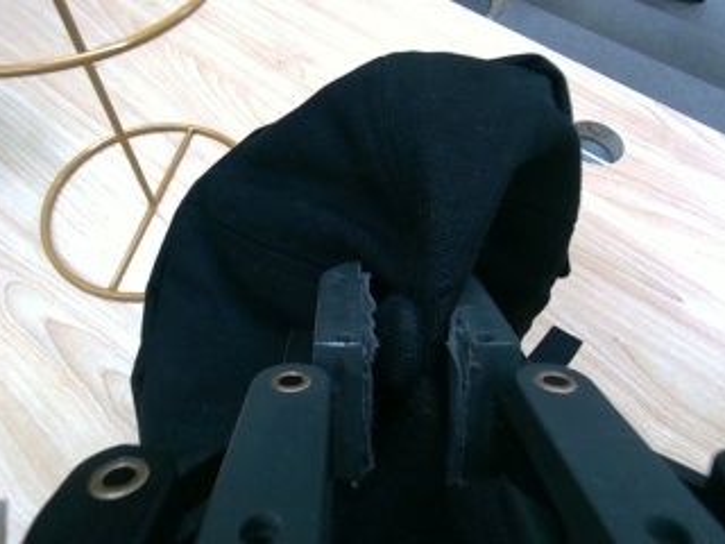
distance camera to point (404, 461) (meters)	0.085
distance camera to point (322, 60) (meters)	0.448
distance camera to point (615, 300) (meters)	0.340
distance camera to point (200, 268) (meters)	0.150
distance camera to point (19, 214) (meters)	0.348
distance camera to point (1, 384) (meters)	0.288
